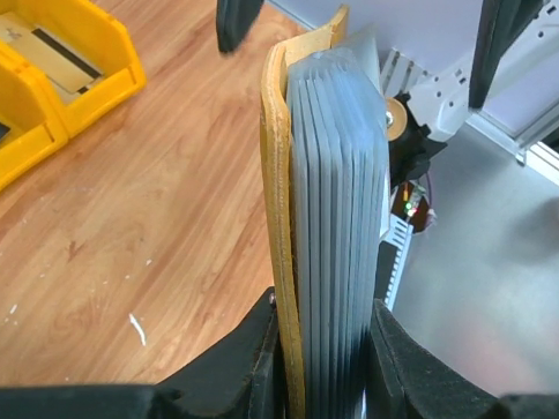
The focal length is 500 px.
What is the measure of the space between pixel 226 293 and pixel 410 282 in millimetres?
247

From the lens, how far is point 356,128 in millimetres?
89

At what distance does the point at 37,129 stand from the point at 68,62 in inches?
5.19

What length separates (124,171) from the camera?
567mm

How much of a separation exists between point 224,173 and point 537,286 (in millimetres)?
501

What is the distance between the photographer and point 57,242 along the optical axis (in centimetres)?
50.2

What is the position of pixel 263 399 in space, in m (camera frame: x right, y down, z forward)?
(-0.003, 0.033, 0.084)

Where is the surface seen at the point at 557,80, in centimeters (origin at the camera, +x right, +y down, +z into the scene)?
(45.5, -21.3, 78.3)

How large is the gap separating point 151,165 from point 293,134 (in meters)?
0.515

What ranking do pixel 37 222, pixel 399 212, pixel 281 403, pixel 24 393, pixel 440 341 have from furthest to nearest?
pixel 399 212 > pixel 440 341 > pixel 37 222 > pixel 281 403 > pixel 24 393

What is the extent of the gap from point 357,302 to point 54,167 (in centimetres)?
50.6

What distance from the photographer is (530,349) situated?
65.8 cm

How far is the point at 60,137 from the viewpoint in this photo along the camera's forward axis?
0.523m

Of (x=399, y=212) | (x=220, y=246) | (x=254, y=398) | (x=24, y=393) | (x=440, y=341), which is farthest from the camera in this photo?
(x=399, y=212)

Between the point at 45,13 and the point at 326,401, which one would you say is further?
the point at 45,13

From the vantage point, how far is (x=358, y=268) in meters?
0.098

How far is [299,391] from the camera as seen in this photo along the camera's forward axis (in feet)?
0.356

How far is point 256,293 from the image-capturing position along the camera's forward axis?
1.807 ft

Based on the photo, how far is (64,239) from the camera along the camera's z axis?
1.661ft

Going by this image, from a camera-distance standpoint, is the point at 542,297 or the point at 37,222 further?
the point at 542,297

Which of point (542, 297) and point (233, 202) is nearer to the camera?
point (233, 202)

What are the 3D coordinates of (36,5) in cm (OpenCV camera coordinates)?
(-26.7, -22.5, 59.5)

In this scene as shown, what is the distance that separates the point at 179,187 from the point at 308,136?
0.508m
